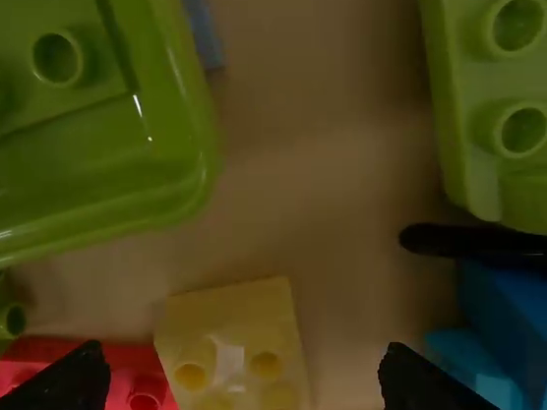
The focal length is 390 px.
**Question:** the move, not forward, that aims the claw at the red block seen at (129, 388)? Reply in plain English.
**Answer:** Relative to where the gripper currently aims, the red block seen at (129, 388) lies 0.030 m to the left and 0.010 m down.

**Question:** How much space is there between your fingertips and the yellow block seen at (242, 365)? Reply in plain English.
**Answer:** The Euclidean distance from the gripper fingertips to the yellow block seen at (242, 365) is 0.006 m.

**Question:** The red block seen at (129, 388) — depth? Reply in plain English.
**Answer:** From the viewpoint of this photo, the red block seen at (129, 388) is 0.100 m away.

